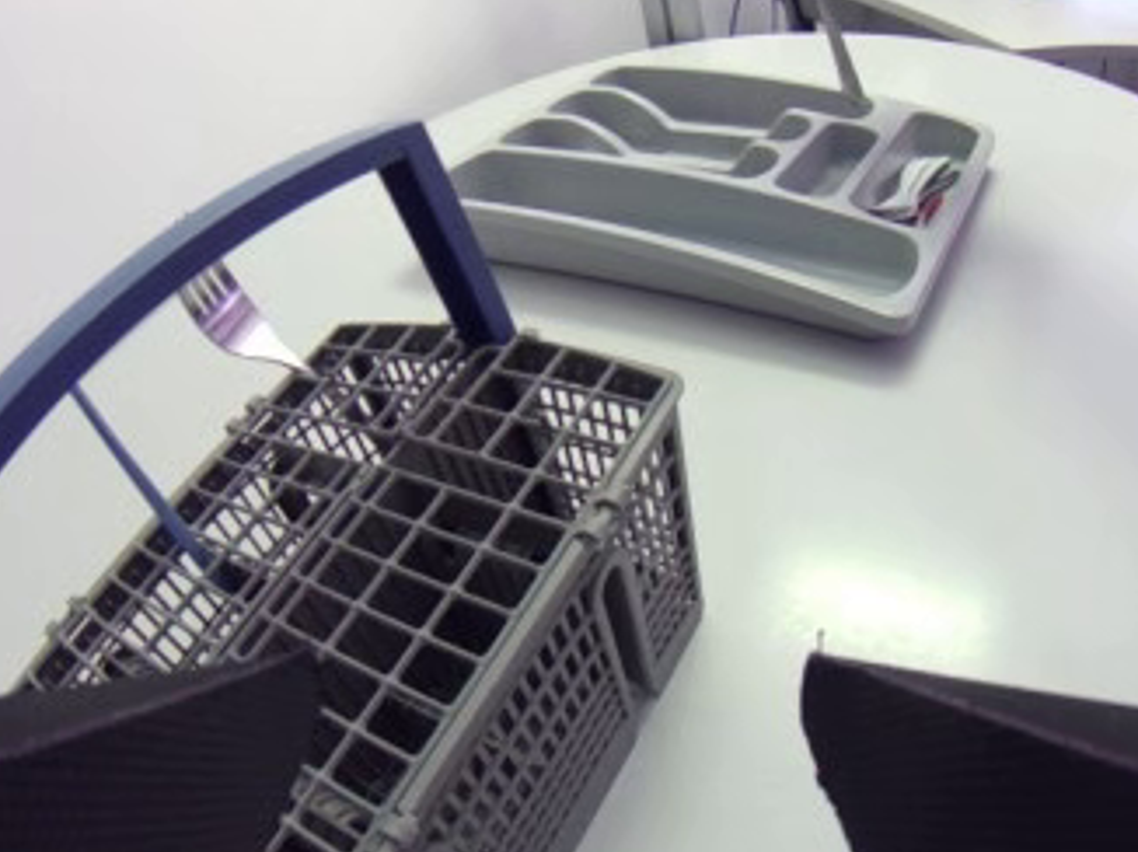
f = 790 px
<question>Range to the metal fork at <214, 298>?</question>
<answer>26.8 centimeters, roughly.</answer>
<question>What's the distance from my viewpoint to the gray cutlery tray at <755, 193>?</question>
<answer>46.1 centimeters, roughly.</answer>
